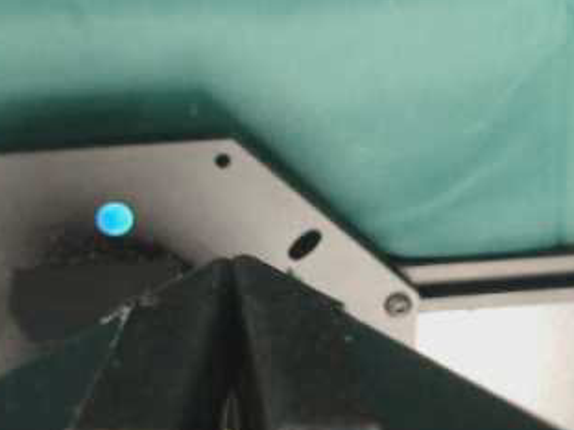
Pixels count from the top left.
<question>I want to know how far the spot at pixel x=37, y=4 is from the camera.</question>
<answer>~32.5 centimeters</answer>
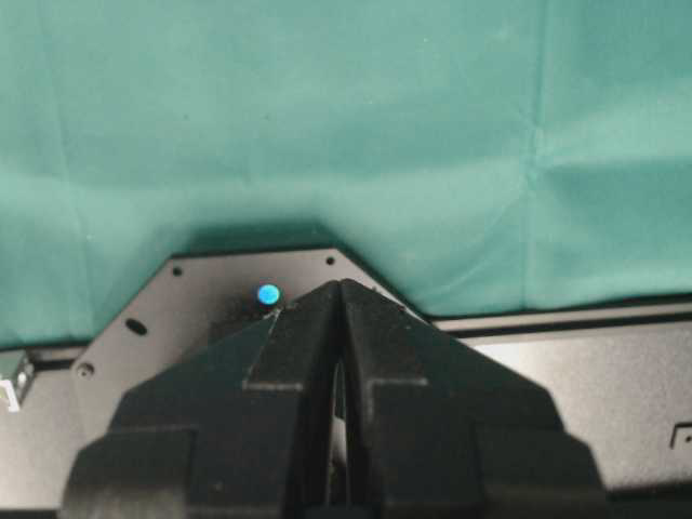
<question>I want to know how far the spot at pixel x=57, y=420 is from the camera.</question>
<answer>~39.1 centimeters</answer>
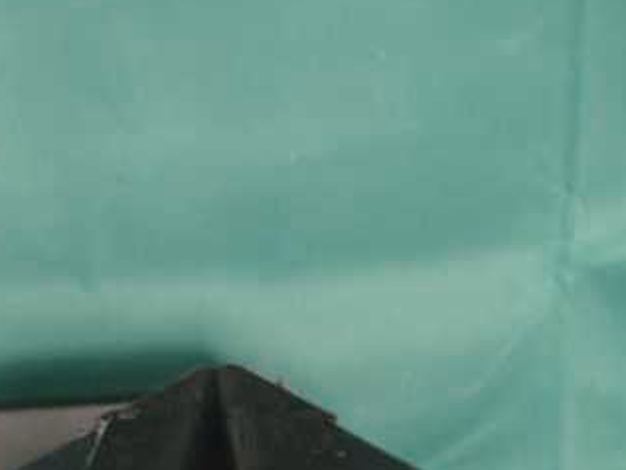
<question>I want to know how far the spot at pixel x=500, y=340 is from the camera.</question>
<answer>~40.7 centimeters</answer>
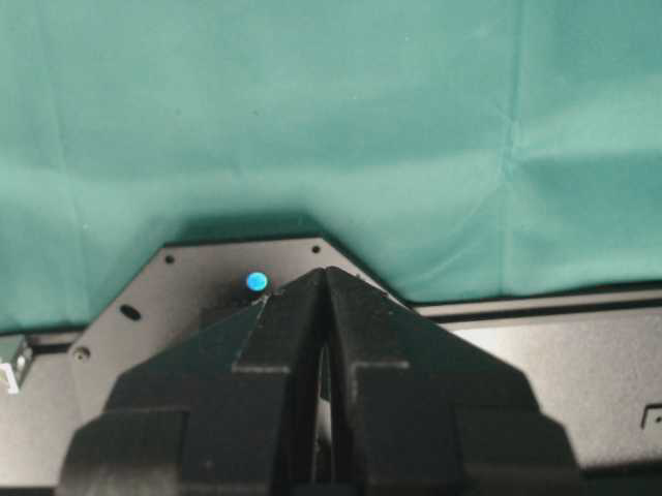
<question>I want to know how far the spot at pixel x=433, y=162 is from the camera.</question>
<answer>~35.0 centimeters</answer>
